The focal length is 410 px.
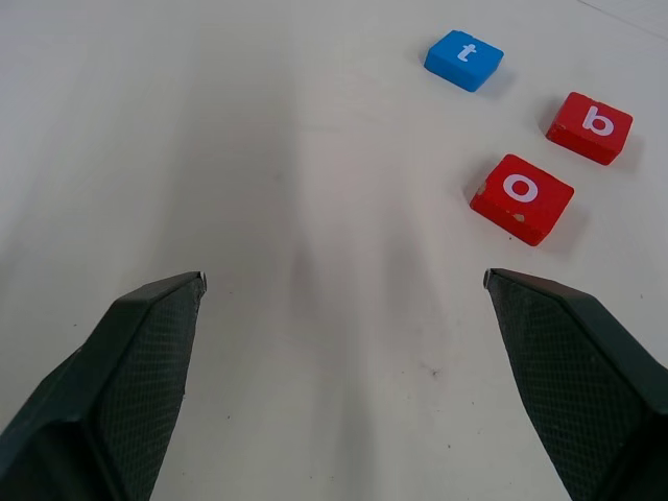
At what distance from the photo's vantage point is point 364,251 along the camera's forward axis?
0.18 m

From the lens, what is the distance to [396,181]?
0.20 m

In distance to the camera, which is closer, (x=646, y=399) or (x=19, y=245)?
(x=646, y=399)

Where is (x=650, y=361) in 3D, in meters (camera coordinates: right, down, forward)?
(0.049, 0.017, 0.061)

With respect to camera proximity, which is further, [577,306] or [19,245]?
[19,245]

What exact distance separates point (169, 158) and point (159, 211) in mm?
32

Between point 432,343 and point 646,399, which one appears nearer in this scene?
point 646,399

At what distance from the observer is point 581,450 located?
0.07 m

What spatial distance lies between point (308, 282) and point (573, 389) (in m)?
0.12

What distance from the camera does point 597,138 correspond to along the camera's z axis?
0.657 feet

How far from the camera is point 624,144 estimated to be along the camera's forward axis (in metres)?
0.20

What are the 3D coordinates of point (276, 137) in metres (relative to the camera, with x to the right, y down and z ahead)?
(-0.027, -0.058, 0.213)

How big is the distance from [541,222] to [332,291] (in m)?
0.09

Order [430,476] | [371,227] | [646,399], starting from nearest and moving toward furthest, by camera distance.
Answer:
1. [646,399]
2. [430,476]
3. [371,227]

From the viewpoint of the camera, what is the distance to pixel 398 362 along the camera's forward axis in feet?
0.52

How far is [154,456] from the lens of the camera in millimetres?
72

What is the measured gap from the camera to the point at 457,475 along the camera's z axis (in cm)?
13.6

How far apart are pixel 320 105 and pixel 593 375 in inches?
7.65

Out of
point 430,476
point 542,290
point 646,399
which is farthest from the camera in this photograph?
point 430,476

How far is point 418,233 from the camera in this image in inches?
7.43

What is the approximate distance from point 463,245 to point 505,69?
132 millimetres

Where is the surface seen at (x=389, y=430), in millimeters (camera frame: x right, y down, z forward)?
(22, 64, 146)

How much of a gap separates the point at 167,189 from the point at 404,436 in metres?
0.15
